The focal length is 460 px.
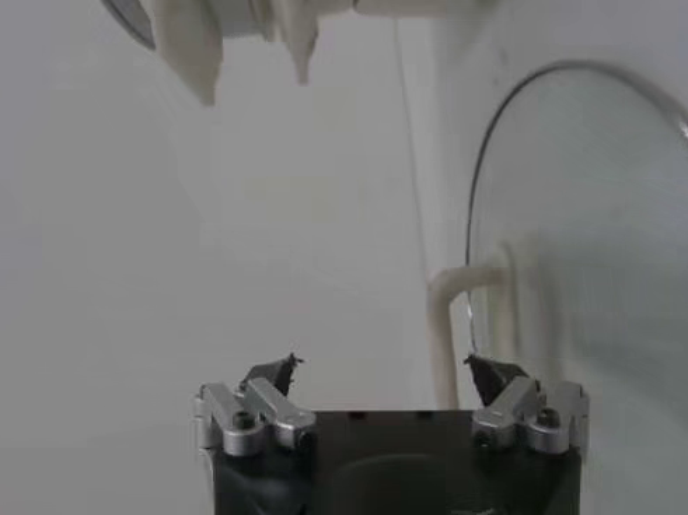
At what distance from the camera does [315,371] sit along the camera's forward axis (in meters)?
0.57

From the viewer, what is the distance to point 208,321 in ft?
1.85

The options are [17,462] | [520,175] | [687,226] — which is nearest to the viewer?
[687,226]

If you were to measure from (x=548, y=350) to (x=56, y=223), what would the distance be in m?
0.56

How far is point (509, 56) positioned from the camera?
0.28m

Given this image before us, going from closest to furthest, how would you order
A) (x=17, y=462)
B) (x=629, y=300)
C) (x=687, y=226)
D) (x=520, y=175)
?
(x=687, y=226) → (x=629, y=300) → (x=520, y=175) → (x=17, y=462)

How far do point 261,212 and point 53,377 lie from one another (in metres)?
0.31

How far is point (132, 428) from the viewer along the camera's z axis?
55.3 centimetres

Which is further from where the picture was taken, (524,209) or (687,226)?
(524,209)

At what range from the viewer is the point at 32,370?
55.1cm

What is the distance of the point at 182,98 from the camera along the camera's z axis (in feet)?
1.90

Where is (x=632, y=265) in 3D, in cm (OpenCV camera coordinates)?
(12.2, 0.3, 18.9)

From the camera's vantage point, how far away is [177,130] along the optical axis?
0.58 m

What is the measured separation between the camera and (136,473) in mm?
550

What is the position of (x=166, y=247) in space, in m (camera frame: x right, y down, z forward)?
(-0.217, -0.013, 0.568)

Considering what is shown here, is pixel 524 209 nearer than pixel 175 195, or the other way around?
pixel 524 209

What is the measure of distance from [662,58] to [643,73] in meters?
0.01

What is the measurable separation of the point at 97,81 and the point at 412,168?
1.332ft

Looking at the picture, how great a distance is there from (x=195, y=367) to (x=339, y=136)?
337 millimetres

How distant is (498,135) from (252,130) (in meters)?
0.35

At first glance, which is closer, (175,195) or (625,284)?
(625,284)

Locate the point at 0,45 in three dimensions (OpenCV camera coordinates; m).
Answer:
(-0.419, -0.259, 0.572)

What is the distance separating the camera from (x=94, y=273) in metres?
0.56
